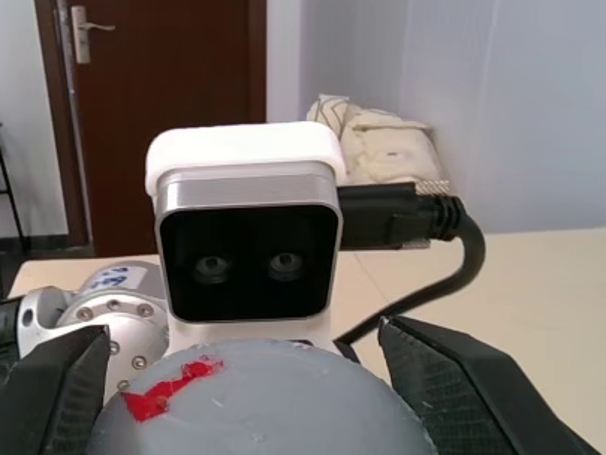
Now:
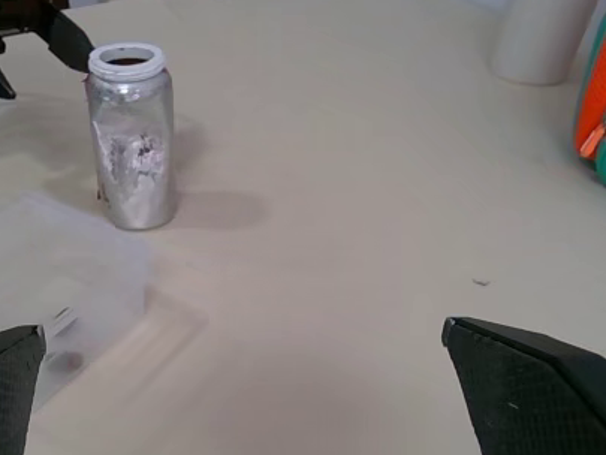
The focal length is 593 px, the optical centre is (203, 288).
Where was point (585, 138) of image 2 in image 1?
out of view
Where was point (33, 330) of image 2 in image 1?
on the gripper
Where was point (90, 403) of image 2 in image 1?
out of view
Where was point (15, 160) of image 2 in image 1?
out of view
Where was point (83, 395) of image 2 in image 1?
out of view
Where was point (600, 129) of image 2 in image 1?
out of view
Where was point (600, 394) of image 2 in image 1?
on the gripper
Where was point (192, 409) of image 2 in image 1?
out of view
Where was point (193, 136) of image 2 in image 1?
out of view
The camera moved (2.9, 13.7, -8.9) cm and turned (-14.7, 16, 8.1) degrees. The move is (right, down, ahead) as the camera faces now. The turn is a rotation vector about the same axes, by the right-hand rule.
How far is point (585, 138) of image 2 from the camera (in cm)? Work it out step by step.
Same point in image 1: out of view, so can't triangulate
Depth: about 44.4 cm
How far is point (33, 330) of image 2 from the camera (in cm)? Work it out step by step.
Same point in image 1: it moves with the camera, so can't triangulate
Depth: about 9.8 cm
